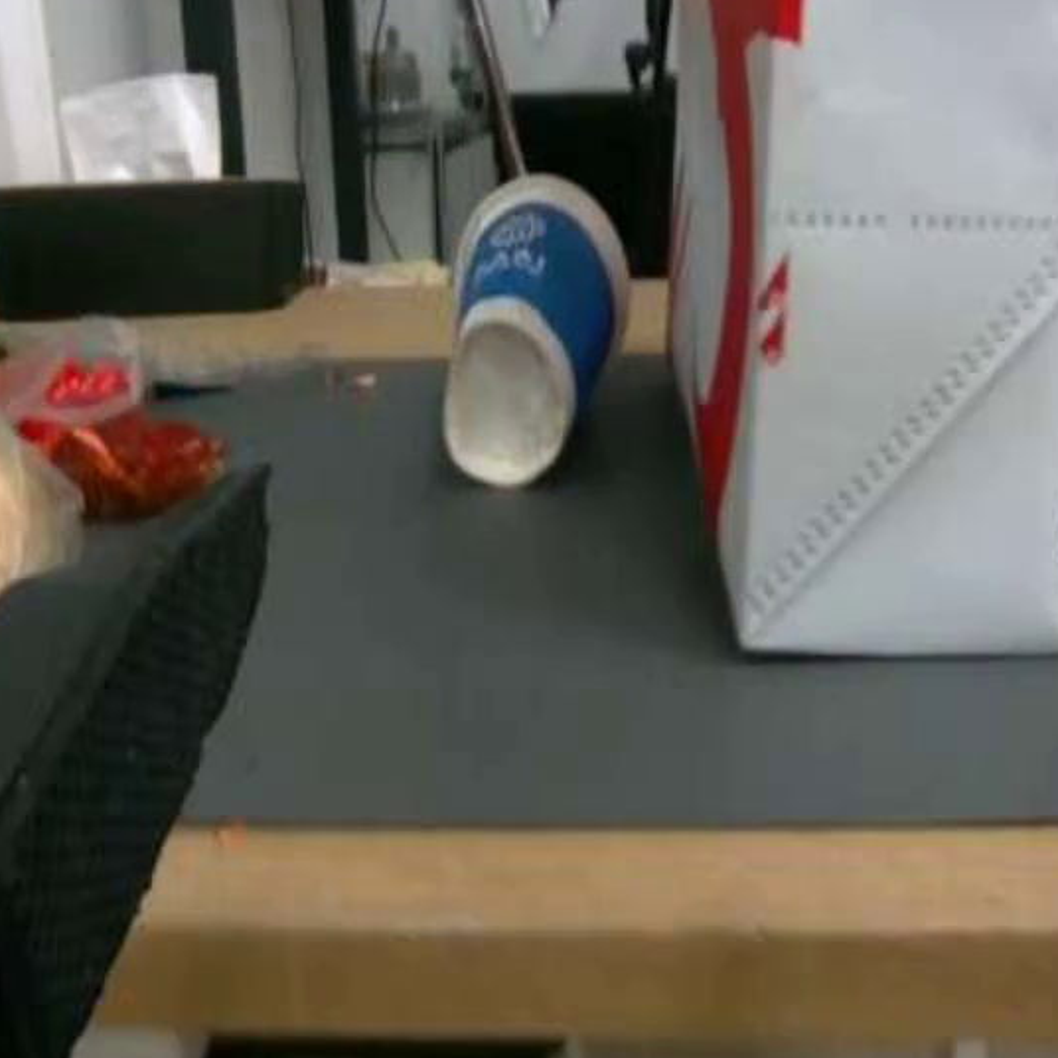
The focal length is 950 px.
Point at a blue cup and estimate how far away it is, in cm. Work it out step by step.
Location: (529, 322)
Opposite edges: (525, 484), (549, 177)
Size in the image = sqrt((549 - 525)**2 + (484 - 177)**2) = 308 px
True size ~ 13.4 cm
Distance from the camera = focal length * true size / size in the image = 950 * 13.4 / 308 = 41.3 cm
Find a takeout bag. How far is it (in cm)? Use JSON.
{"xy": [1053, 237], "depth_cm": 24.7}
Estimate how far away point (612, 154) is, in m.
2.676
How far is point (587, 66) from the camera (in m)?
2.675
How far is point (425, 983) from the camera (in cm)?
19.0
